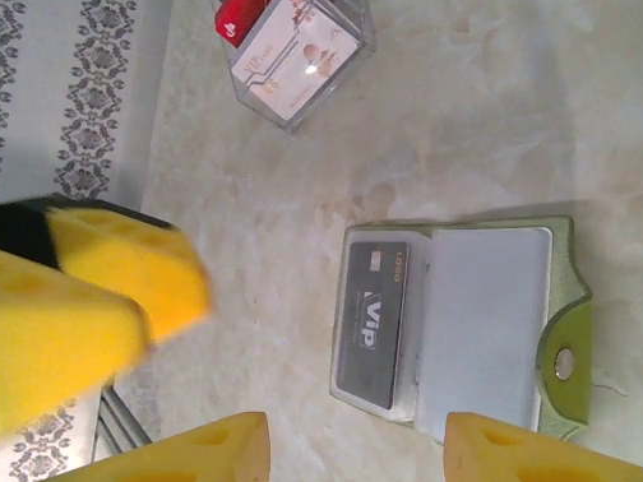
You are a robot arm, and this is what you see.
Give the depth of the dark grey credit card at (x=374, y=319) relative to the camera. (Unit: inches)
10.7 inches
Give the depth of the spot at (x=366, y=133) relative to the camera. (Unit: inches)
12.5 inches
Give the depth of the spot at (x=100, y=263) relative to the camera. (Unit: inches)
6.4 inches
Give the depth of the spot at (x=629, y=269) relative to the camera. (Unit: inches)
7.0 inches
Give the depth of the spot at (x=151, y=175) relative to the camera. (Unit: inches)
27.9 inches
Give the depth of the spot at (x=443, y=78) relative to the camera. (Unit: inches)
10.6 inches
